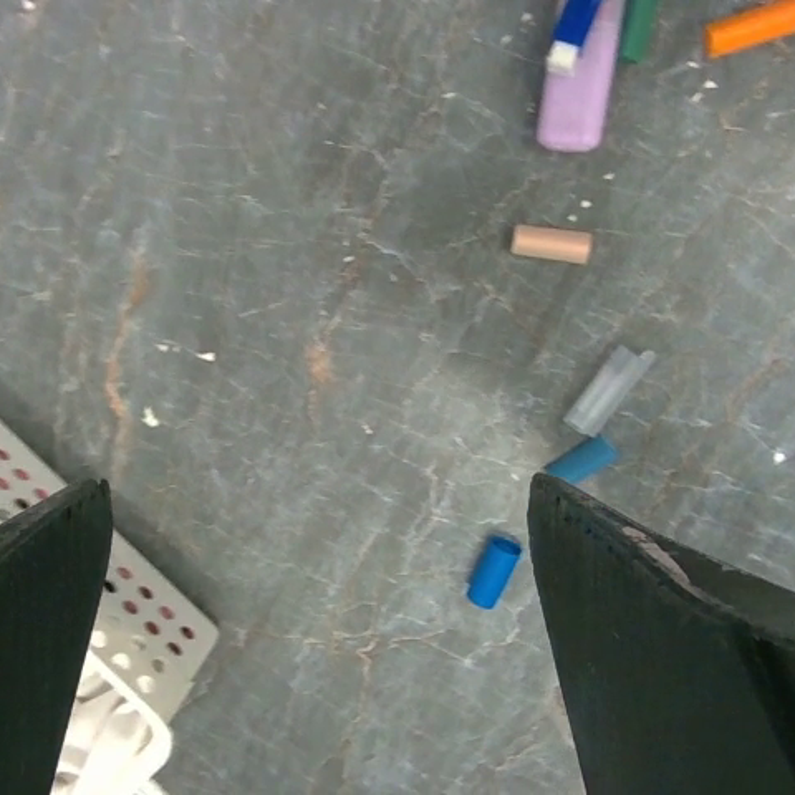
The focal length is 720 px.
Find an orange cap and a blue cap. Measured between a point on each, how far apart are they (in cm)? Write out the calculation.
Orange cap: at (736, 37), depth: about 25.9 cm
Blue cap: at (497, 562), depth: about 32.4 cm
Gap across the image: about 21.9 cm
Depth gap = 32.4 - 25.9 = 6.5 cm
Straight-line distance = sqrt(gap across the image^2 + depth gap^2) = sqrt(21.9^2 + 6.5^2) = 22.8 cm
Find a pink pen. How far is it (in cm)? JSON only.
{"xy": [575, 91], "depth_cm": 26.8}
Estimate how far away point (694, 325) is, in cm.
29.2
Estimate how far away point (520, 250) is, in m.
0.30
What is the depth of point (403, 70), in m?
0.30
